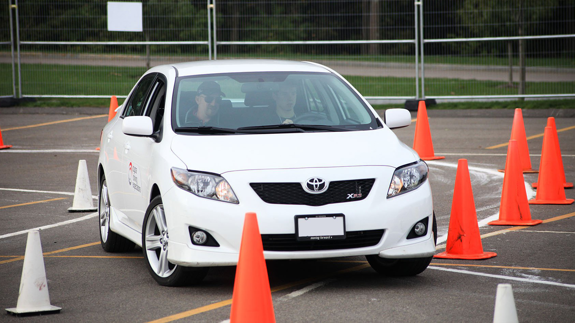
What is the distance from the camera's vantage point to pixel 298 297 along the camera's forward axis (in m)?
10.4

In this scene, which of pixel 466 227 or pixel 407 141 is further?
pixel 407 141

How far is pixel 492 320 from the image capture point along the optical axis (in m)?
9.44

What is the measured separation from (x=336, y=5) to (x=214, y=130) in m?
27.6

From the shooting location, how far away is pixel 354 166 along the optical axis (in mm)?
10575

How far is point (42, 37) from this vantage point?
40.2 metres

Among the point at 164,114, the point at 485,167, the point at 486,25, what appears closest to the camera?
the point at 164,114

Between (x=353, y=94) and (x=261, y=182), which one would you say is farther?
(x=353, y=94)

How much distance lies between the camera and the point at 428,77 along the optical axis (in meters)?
38.6

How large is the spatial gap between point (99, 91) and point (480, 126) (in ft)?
40.0

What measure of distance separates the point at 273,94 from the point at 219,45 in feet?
88.1

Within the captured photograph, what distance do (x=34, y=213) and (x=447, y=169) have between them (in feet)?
24.1

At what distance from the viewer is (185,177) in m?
10.5

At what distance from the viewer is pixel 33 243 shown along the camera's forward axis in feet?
32.0

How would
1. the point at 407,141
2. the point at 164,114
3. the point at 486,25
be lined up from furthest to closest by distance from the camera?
the point at 486,25 > the point at 407,141 > the point at 164,114

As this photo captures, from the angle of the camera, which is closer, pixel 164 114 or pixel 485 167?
pixel 164 114

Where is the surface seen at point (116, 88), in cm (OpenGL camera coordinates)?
(-439, 188, -4041)

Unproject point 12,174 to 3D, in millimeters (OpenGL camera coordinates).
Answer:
(-3925, -184, -22405)

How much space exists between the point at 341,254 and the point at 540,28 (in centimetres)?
2782

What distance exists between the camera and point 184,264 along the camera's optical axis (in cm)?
1040

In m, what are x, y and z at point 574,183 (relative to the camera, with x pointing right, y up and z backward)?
(3.64, -0.27, -19.91)

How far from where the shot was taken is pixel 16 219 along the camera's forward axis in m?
16.3

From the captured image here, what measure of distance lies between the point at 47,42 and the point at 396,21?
353 inches
